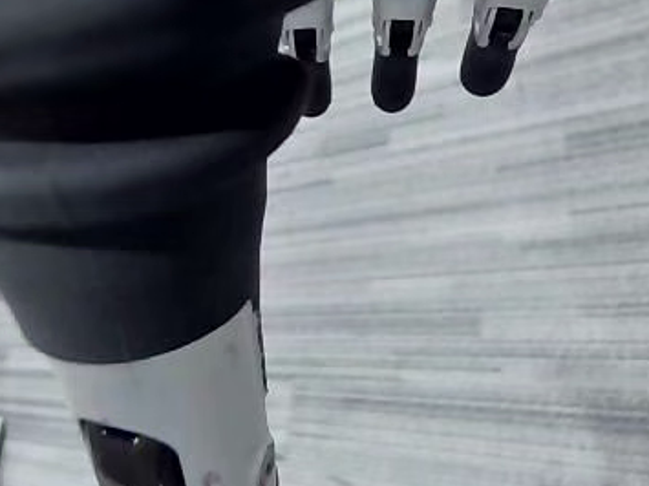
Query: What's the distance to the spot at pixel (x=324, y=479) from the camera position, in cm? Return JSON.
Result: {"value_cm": 68.1}
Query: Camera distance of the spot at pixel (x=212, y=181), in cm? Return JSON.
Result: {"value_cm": 5.9}
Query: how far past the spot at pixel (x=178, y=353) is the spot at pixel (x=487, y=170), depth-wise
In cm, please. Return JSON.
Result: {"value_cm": 60.2}
